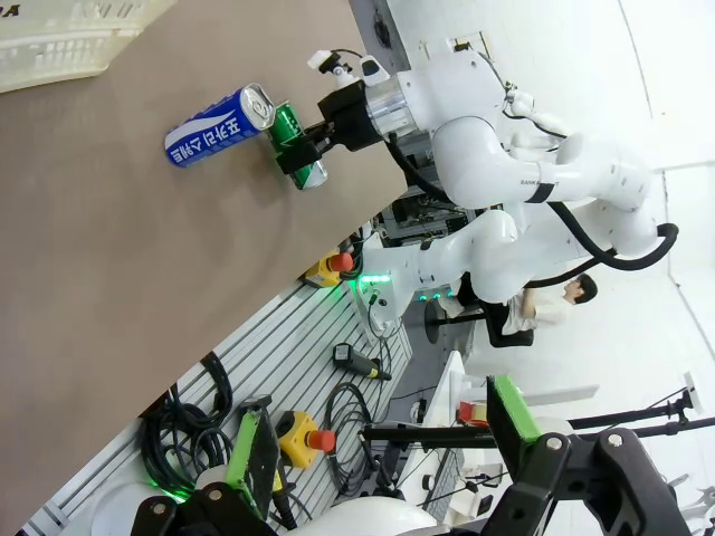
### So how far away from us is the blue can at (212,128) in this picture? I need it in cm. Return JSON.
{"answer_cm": 36.6}

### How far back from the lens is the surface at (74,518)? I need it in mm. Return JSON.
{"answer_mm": 340}

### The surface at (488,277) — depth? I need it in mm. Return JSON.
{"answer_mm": 877}

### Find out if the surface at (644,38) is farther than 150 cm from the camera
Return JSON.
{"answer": true}

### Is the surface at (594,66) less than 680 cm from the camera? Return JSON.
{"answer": true}

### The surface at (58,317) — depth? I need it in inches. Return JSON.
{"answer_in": 11.3}

